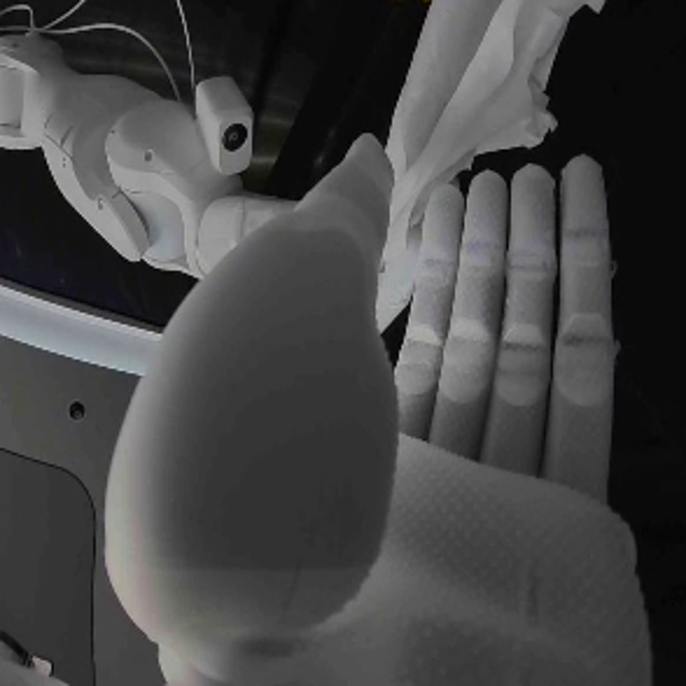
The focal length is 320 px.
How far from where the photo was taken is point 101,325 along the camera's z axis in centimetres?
130.8

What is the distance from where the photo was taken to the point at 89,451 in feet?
3.351

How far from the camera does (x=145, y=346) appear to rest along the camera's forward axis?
1.392 meters

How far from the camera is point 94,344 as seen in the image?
124.4 centimetres

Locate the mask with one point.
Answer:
(500, 33)

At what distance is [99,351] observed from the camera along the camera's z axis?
4.088 feet

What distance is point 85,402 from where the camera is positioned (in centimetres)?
109.9

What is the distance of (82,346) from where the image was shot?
1.207 m
